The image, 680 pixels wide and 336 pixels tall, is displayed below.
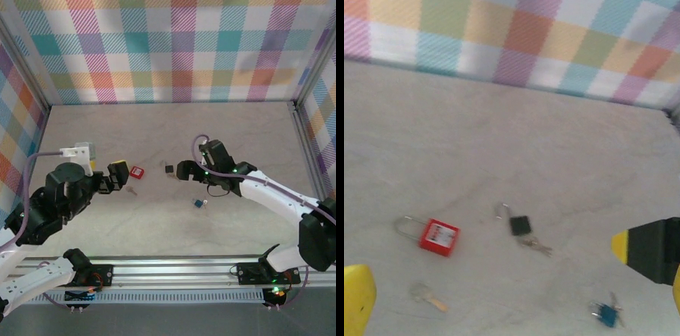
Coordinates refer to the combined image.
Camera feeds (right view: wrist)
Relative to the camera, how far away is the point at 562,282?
45.1 centimetres

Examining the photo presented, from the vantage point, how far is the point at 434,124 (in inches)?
22.02

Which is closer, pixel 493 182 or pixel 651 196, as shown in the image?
pixel 493 182

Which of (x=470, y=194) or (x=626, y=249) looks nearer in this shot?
(x=626, y=249)

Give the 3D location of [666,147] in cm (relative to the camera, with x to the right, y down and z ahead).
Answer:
(41.0, -5.4, 77.2)

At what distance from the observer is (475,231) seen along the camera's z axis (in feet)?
1.498

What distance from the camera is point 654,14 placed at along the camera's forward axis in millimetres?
653

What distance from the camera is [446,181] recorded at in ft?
1.617

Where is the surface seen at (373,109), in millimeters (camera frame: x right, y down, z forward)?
(-247, -104, 535)

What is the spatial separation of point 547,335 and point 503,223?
170 mm

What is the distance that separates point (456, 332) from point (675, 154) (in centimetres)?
68.6

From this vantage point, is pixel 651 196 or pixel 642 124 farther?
pixel 642 124

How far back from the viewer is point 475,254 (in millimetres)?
433

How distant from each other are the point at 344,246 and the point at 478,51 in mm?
459

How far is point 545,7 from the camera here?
59.7 centimetres

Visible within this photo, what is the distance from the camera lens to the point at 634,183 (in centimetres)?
64.4

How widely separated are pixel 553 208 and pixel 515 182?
82 mm
